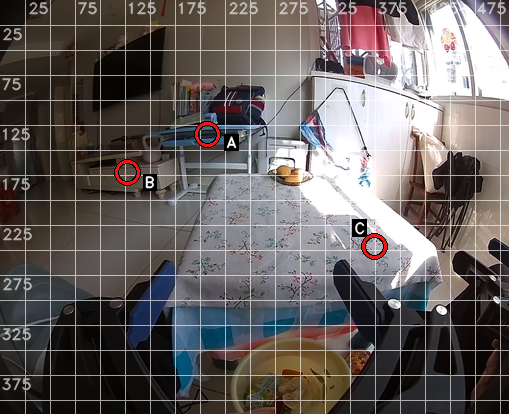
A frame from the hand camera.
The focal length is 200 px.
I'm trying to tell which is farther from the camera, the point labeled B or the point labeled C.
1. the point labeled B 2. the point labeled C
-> 1
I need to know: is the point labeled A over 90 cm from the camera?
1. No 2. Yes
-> 2
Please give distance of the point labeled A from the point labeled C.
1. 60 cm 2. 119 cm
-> 2
